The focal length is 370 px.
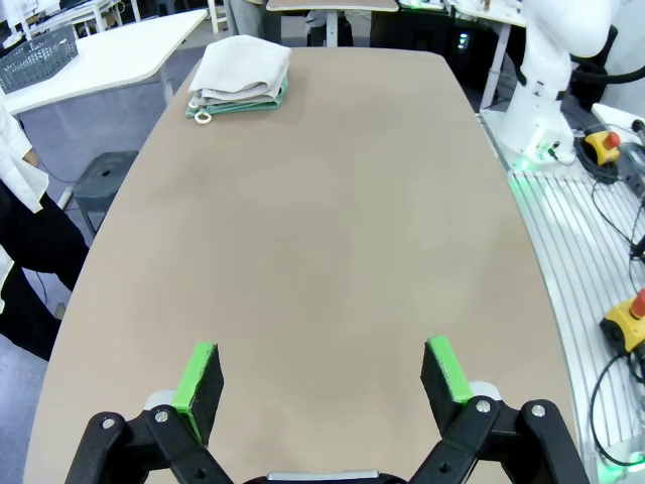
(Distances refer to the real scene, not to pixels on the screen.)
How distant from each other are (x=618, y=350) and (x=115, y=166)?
1.632 m

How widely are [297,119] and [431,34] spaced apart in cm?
142.6

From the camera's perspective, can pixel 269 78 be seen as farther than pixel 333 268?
Yes

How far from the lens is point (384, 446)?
0.296m

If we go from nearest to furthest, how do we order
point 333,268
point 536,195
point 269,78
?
point 333,268
point 269,78
point 536,195

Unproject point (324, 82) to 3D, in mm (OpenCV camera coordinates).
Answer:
(5, -332, 682)

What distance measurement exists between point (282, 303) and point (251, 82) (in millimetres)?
408

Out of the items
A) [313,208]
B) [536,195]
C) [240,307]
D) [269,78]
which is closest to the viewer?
[240,307]

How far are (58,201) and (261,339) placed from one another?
2096mm

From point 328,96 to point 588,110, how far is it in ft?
9.293

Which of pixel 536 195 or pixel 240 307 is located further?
pixel 536 195

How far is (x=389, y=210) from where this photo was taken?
1.533ft

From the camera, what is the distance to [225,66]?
1.983 ft

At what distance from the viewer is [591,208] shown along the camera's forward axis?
662mm

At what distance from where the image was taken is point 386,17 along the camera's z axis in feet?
4.985

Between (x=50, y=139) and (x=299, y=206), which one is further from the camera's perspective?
(x=50, y=139)

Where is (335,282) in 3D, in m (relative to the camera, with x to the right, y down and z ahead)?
(0.015, 0.038, 0.403)

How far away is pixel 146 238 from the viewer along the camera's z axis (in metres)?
0.448

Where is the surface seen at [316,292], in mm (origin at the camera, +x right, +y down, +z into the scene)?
(-5, 49, 396)

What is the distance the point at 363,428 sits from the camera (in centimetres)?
30.7

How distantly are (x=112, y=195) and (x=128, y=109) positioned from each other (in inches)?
64.91

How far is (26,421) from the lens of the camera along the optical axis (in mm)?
1033

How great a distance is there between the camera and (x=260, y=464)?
0.287 meters
